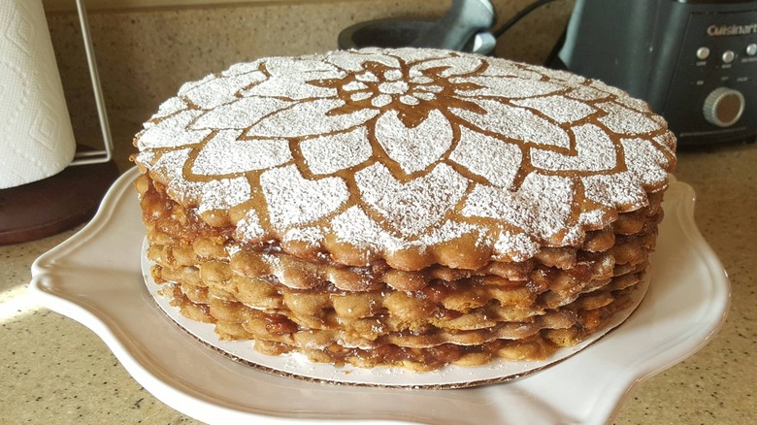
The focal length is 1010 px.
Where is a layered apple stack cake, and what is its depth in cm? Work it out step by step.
Position in the image: (402, 204)
Opposite edges: (142, 204), (658, 208)
Size in pixels = √((658 − 142)² + (208 − 204)²) = 516 px
Real size ≈ 23.0 cm
Depth = focal length × real size ÷ size in pixels = 1010 × 23.0 ÷ 516 = 45.0 cm
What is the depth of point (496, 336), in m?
0.441
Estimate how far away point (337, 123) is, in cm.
48.9
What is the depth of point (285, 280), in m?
0.424
